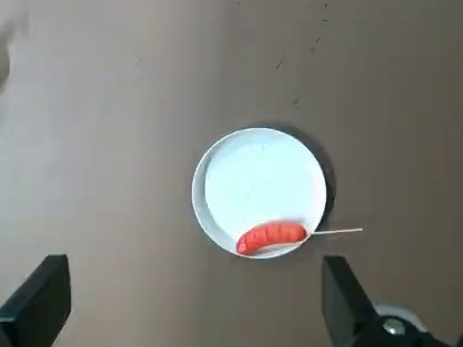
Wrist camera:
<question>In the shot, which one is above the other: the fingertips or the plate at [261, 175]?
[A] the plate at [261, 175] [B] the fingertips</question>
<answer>A</answer>
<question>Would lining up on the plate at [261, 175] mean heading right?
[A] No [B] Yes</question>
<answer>B</answer>
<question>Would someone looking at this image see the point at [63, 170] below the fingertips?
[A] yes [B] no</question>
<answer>B</answer>
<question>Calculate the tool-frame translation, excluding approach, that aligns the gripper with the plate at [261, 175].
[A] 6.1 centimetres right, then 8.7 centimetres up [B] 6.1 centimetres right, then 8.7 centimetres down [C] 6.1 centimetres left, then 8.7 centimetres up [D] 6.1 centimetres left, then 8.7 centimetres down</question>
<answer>B</answer>
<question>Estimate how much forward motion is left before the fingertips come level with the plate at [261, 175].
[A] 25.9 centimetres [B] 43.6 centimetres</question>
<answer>B</answer>
